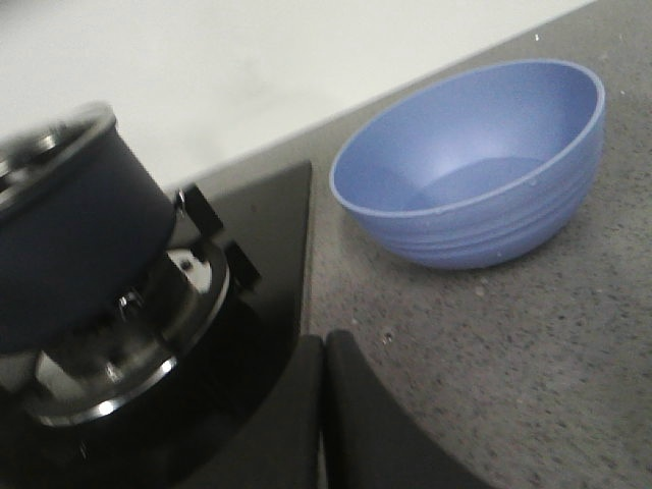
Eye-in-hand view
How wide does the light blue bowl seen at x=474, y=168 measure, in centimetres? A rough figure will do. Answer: 12cm
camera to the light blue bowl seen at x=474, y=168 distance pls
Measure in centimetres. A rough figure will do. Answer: 33cm
